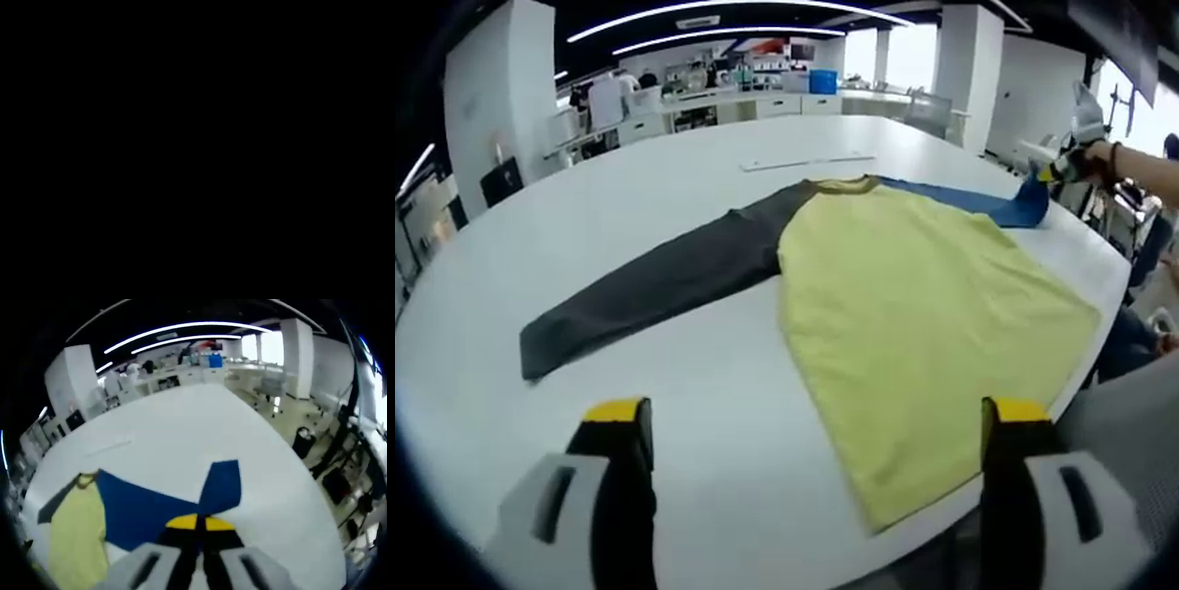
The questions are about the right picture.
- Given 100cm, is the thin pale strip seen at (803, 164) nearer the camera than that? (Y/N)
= Y
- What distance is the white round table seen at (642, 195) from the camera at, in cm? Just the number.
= 46.2
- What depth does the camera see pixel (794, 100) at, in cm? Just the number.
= 209.2
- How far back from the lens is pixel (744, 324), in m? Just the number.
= 0.241
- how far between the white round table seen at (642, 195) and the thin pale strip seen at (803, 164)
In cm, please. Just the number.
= 32.7
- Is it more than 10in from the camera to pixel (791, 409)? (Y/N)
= N
